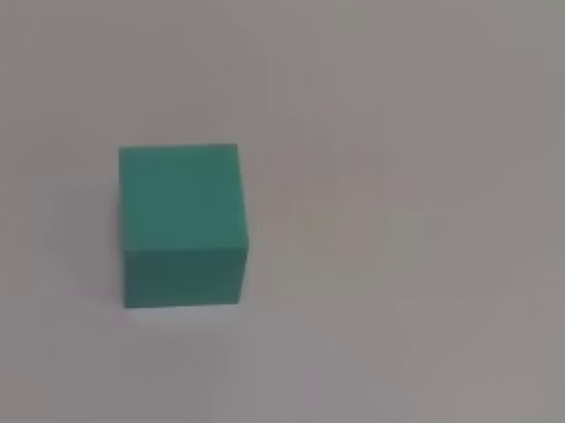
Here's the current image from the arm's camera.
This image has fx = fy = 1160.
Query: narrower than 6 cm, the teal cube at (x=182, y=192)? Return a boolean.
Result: True
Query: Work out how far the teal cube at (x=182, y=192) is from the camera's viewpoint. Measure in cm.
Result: 33.7 cm
